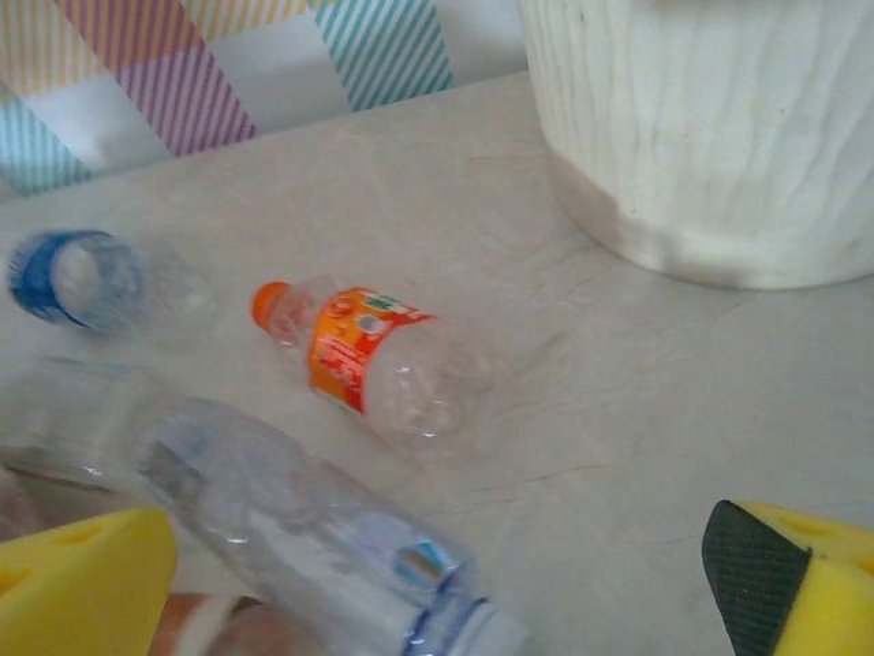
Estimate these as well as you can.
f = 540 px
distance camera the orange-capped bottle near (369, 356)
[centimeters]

Roughly 22.2 centimeters from the viewpoint.

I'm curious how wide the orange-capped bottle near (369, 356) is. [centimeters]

Roughly 5.3 centimeters.

